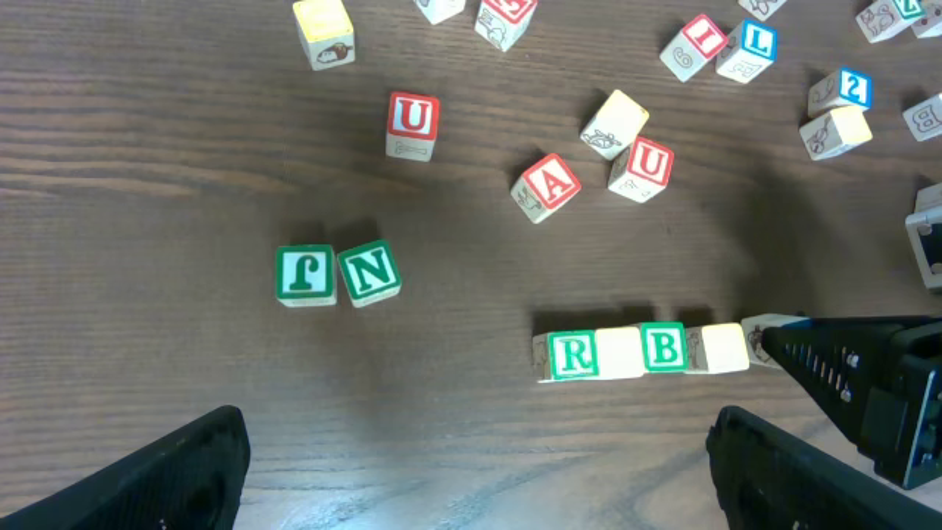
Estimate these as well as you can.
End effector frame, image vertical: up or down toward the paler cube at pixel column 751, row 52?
up
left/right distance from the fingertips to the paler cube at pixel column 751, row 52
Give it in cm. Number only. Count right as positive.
21.1
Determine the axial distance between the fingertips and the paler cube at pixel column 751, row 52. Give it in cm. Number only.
32.7
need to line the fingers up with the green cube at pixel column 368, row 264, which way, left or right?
left
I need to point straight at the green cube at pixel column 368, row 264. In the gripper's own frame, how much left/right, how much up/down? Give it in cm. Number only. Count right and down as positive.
[-5.9, 4.5]
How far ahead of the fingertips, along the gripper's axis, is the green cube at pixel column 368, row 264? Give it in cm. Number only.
17.1
